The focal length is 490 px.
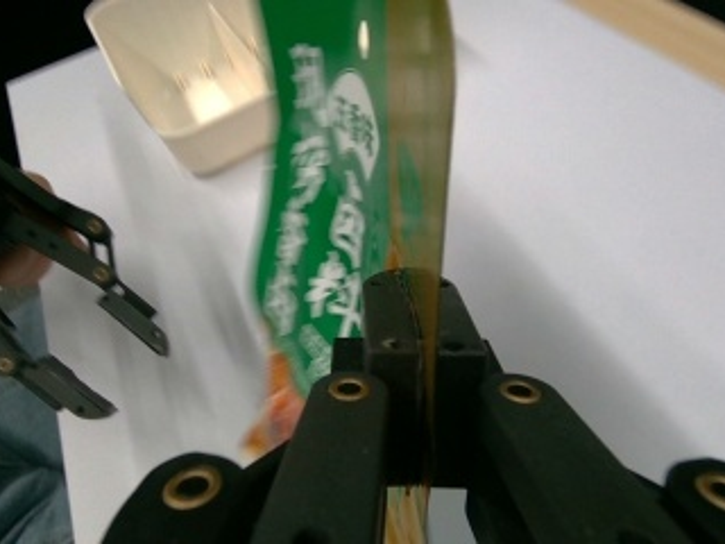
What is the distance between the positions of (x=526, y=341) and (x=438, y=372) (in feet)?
0.710

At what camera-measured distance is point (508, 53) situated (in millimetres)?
423

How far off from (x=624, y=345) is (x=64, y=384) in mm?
274

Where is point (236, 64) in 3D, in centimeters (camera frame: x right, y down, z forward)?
(-11.5, -19.0, 44.8)

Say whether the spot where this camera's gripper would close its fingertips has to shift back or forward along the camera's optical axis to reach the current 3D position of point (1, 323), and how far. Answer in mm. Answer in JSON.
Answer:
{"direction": "forward", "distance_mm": 103}

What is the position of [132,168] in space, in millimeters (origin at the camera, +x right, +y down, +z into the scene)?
(-193, -87, 409)

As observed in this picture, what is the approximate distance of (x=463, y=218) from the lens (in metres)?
0.327

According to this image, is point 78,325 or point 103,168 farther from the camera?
point 103,168

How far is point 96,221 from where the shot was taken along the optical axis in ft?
0.742

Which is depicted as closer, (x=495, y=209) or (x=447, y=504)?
(x=447, y=504)

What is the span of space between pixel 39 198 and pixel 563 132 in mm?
331

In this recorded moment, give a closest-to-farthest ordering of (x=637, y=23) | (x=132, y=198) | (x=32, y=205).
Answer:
(x=32, y=205) → (x=132, y=198) → (x=637, y=23)

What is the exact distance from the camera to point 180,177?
15.52 inches

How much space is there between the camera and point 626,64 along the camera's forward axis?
391mm

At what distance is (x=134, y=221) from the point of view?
1.229ft

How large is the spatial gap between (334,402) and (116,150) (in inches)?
17.09

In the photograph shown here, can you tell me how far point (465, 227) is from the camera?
1.058 feet

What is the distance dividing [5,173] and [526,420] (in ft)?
0.790

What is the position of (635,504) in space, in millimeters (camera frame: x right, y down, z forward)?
(27, 23, 50)

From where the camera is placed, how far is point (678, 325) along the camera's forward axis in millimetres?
266

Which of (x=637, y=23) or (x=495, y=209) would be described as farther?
(x=637, y=23)

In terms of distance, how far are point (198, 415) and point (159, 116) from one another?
271 mm

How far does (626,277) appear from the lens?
0.937ft

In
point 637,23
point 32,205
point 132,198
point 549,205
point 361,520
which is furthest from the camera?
point 637,23

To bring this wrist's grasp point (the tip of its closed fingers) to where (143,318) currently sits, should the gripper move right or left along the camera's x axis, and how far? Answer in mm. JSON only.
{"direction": "left", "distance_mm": 107}

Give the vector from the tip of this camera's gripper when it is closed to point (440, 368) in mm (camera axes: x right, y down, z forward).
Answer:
(4, 8, -39)

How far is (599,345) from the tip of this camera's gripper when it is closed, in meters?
0.198
